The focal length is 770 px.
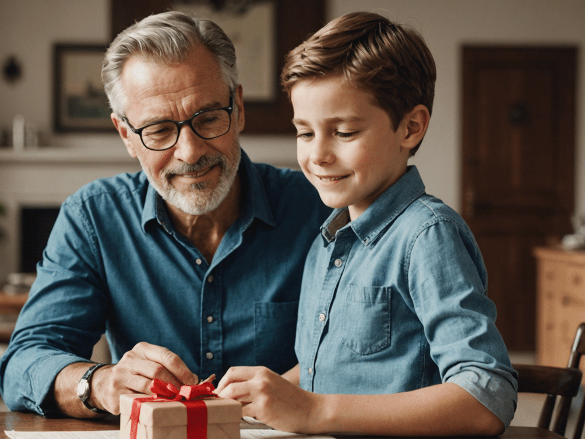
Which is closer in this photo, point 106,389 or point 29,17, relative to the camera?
point 106,389

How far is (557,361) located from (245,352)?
4.09m

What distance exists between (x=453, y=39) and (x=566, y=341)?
8.72 ft

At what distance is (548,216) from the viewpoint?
6.48 metres

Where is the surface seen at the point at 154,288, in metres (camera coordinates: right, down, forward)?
(-0.27, 0.13, 1.48)

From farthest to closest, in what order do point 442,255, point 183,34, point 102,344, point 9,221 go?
point 9,221, point 102,344, point 183,34, point 442,255

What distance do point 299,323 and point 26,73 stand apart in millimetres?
5302

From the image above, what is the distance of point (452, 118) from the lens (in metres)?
6.40

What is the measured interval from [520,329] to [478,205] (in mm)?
1062

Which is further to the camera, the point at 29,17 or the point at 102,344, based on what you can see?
the point at 29,17

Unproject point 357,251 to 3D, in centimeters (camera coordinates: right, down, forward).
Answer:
(10, 5, 119)

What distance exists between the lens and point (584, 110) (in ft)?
21.5

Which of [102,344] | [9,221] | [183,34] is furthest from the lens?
[9,221]

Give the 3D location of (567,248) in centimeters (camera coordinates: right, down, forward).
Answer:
(181, 19, 526)

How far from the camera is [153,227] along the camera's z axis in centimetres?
152

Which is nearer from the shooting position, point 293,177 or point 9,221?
point 293,177

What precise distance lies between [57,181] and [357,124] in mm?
4968

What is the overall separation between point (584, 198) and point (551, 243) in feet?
3.03

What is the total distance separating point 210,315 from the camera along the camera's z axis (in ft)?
4.84

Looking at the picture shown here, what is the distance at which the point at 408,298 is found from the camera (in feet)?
3.56

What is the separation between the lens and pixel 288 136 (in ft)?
20.6

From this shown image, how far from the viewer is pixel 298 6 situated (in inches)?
244

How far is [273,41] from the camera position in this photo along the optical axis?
20.3 feet
